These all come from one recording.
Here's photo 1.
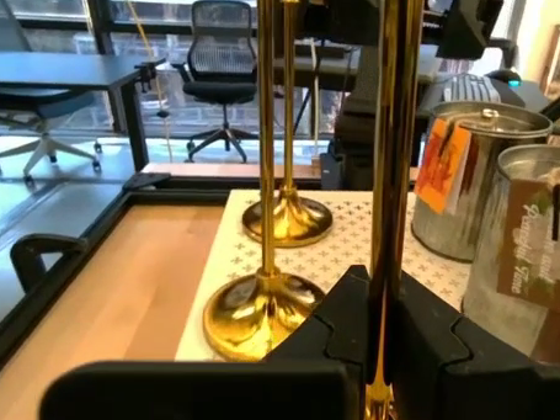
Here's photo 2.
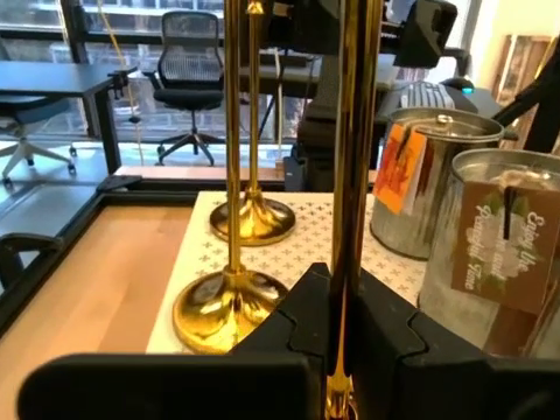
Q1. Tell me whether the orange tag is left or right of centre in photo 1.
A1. right

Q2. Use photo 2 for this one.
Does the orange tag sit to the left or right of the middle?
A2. right

